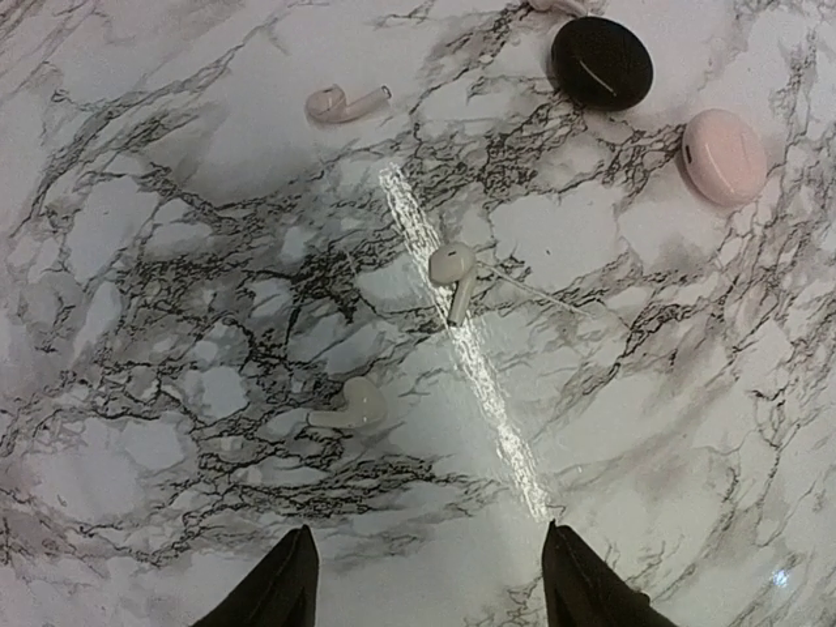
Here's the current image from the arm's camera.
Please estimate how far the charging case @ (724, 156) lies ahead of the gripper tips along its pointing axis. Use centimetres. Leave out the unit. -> 11.7
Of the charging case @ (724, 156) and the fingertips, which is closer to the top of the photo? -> the charging case @ (724, 156)
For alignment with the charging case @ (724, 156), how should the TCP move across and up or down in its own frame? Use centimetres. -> 13.6 right; 8.9 up
